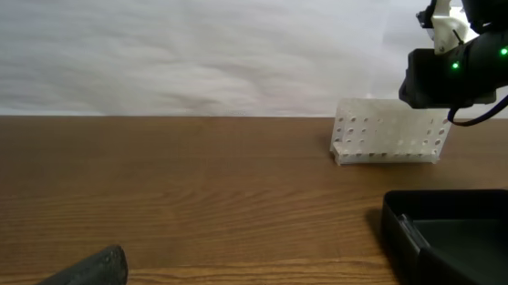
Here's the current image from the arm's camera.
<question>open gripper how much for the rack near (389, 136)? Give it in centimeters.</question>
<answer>10.4</answer>
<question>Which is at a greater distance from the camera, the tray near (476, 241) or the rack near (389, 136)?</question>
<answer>rack</answer>
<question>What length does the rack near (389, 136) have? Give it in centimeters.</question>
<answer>18.7</answer>
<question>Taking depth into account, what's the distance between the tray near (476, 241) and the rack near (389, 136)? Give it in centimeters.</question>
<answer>19.1</answer>
